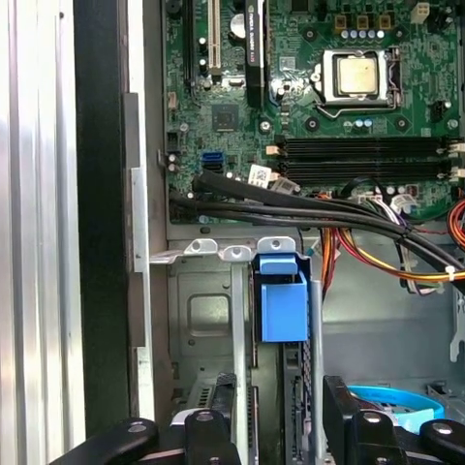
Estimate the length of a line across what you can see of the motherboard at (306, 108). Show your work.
Actual size ≈ 24.3 cm
Edge pixels: (166, 108), (458, 108)
Apparent size = 458 − 166 = 292 px
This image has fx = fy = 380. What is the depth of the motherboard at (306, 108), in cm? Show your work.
Distance from the camera = focal length × actual size ÷ apparent size = 380 × 24.3 ÷ 292 = 31.6 cm
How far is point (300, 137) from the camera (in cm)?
31.4
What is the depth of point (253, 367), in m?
0.178
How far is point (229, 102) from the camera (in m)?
0.313
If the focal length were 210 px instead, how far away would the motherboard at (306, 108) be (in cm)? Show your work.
Distance from the camera = focal length × actual size ÷ apparent size = 210 × 24.3 ÷ 292 = 17.5 cm
